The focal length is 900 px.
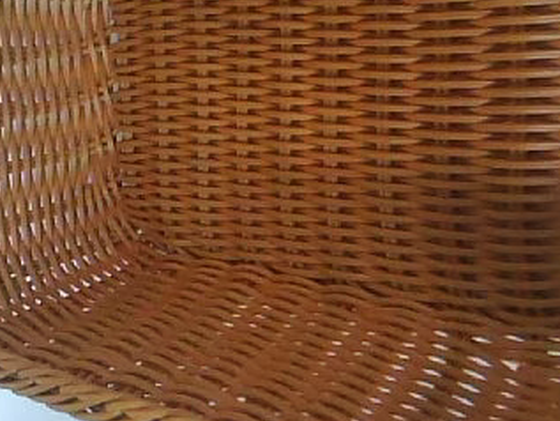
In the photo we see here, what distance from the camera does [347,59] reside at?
29.9 cm

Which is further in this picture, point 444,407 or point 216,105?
point 216,105

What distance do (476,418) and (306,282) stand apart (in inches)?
3.72

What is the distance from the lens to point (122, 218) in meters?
0.378

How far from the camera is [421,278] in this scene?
0.293 m

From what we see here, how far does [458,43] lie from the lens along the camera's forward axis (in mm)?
273

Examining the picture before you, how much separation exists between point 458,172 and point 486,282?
0.112 feet

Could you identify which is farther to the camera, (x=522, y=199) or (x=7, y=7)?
(x=7, y=7)

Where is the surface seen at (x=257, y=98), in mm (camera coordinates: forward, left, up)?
(325, 8, 41)

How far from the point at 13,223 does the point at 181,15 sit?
10.5 centimetres

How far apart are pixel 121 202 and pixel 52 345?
0.077 m

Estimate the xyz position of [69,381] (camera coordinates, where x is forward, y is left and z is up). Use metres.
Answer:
(0.295, 0.068, -0.055)

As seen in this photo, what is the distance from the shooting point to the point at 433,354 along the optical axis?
0.272 meters

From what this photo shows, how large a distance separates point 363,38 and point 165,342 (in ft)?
0.396

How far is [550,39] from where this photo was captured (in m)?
0.255

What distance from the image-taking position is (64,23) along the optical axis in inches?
14.11

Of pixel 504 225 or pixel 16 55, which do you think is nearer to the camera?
pixel 504 225

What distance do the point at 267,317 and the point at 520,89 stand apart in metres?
0.114

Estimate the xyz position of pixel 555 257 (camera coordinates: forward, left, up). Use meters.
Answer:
(0.263, -0.079, -0.013)

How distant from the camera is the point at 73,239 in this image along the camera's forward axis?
370mm

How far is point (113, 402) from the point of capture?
0.279 metres
